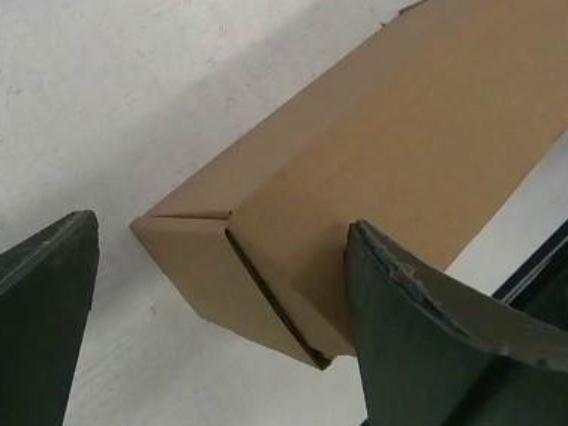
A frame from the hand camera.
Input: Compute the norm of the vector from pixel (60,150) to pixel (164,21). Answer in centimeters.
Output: 6.9
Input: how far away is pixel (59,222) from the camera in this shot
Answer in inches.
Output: 5.2
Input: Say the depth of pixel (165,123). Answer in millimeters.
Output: 240
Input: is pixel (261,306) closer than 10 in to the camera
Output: yes
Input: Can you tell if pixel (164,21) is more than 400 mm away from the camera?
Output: no
